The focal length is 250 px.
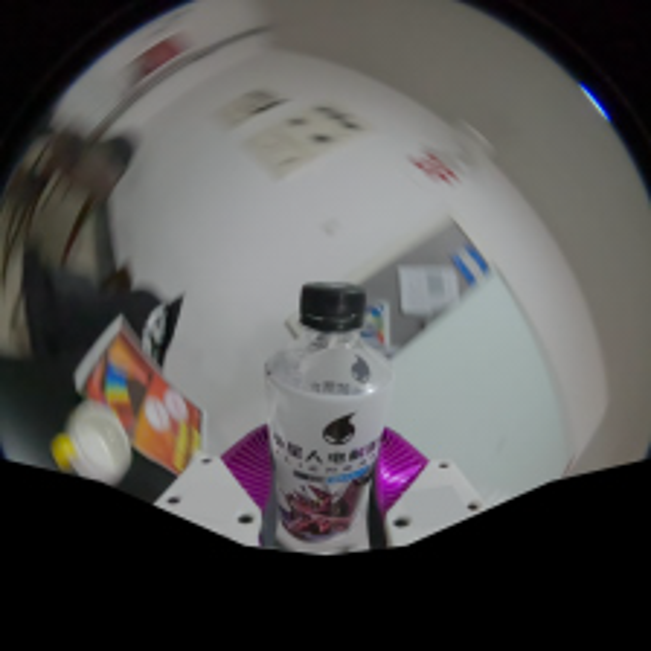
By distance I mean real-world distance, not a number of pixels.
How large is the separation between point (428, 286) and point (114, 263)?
6.935ft

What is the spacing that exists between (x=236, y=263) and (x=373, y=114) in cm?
137.7

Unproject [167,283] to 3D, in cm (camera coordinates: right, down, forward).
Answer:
(-95.1, -24.7, 129.4)

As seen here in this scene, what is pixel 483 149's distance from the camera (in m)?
0.915

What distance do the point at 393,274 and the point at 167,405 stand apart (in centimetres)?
105.0

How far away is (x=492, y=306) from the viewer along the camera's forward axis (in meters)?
0.769

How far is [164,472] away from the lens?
296 millimetres

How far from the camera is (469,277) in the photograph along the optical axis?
111.4 cm

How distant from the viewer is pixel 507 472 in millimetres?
659

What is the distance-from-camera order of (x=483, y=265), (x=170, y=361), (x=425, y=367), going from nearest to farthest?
(x=425, y=367)
(x=483, y=265)
(x=170, y=361)

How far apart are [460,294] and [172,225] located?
173.8 cm

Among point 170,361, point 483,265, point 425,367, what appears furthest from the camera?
point 170,361

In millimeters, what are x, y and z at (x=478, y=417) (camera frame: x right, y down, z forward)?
(514, 312, 705)

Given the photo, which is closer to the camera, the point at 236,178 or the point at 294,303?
the point at 294,303

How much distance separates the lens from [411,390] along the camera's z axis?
2.381 feet

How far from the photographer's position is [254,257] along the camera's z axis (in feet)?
4.100

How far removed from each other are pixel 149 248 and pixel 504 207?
230.4 centimetres

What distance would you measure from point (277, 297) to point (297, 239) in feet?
1.031

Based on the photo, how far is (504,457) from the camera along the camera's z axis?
671 millimetres

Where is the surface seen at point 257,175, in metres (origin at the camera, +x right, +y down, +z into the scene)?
(-0.413, -0.894, 1.298)

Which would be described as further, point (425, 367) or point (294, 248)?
point (294, 248)

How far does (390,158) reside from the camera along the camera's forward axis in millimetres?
1229
